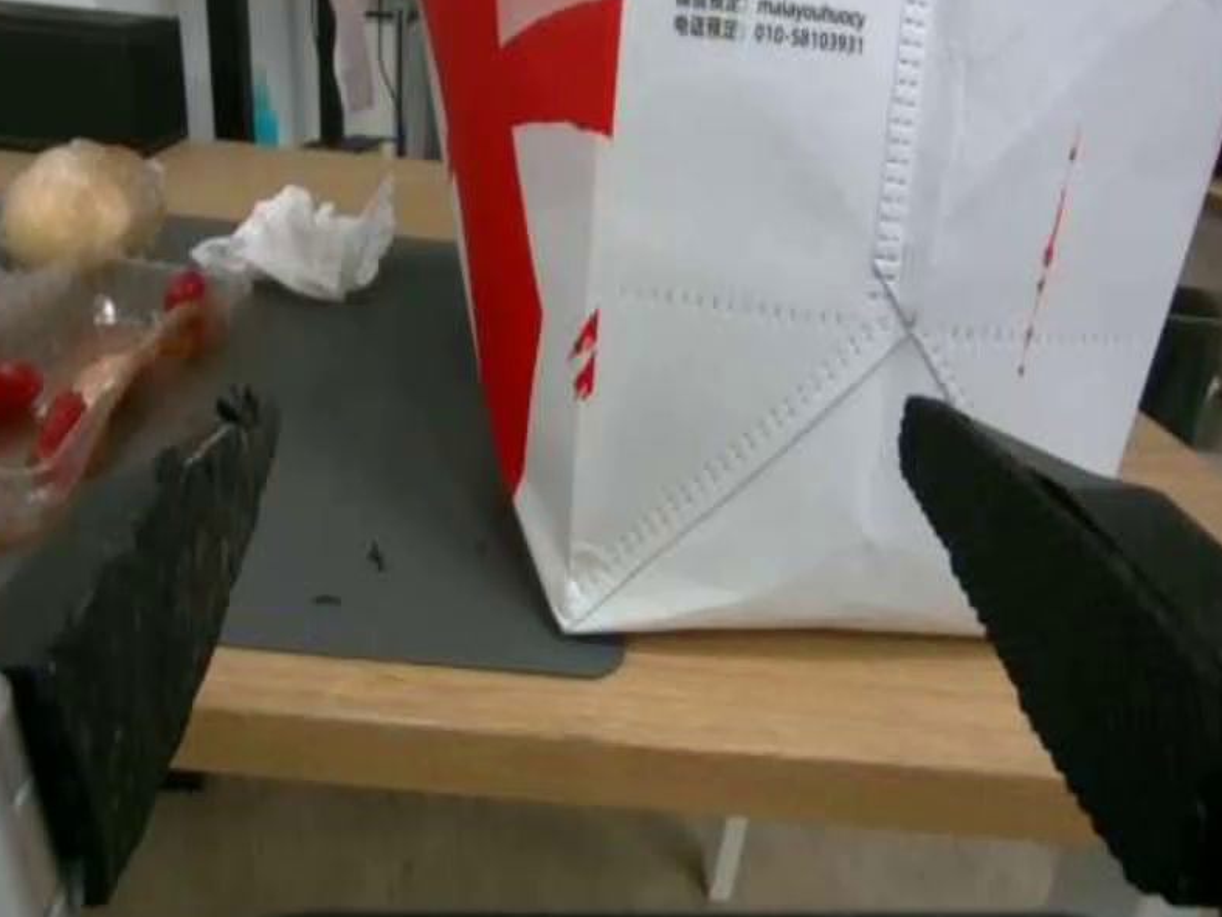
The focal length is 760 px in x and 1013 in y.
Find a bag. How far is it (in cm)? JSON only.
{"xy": [819, 143], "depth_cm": 23.3}
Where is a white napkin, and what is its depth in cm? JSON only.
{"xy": [318, 252], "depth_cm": 51.2}
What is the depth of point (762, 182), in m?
0.24
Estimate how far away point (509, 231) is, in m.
0.27
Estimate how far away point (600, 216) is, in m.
0.24
